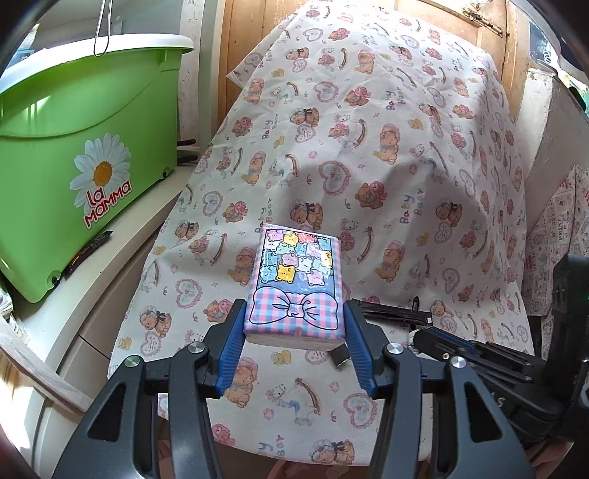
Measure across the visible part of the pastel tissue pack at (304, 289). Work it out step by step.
True span ≈ 5.0 cm
Opposite edges: (250, 282), (343, 295)
Span in the image = √((343 − 250)² + (295 − 282)²) = 94 px
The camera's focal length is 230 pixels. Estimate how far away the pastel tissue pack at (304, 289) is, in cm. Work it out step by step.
Depth = focal length × true span ÷ span in the image = 230 × 5.0 ÷ 94 = 12.2 cm
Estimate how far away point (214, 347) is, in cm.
7.4
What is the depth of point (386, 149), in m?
0.210
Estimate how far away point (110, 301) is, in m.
0.230
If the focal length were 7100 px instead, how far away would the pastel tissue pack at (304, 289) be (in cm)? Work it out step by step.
Depth = focal length × true span ÷ span in the image = 7100 × 5.0 ÷ 94 = 377.7 cm
